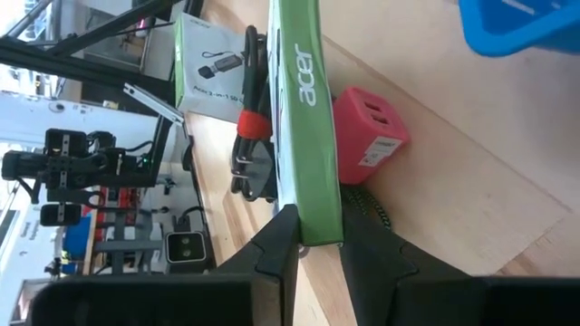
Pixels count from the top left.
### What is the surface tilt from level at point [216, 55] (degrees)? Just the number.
89

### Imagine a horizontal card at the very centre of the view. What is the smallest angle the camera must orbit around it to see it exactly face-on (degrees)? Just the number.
57

